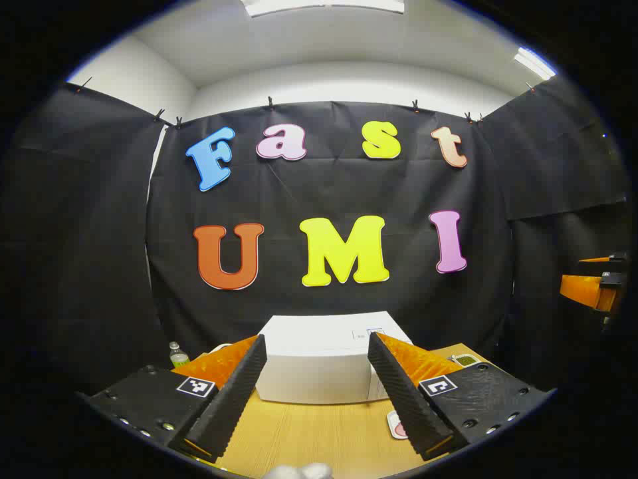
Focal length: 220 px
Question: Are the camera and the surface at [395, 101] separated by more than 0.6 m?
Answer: Yes.

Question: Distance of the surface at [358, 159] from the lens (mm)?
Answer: 803 mm from the camera.

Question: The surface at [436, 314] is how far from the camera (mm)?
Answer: Its depth is about 714 mm.

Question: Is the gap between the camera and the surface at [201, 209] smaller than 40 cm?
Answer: No.

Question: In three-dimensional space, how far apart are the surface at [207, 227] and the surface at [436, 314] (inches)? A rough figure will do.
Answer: 39 in or so.

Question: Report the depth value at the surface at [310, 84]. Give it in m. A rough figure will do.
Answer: Roughly 0.84 m.

